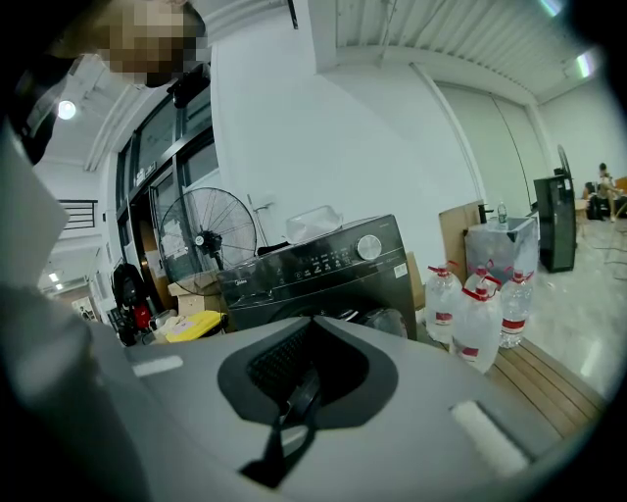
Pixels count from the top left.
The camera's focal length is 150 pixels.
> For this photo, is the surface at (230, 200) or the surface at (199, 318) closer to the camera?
surface at (199, 318)
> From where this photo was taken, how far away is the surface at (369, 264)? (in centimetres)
37.1
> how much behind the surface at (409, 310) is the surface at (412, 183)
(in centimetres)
62.1
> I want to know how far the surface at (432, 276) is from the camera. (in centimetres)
82.5
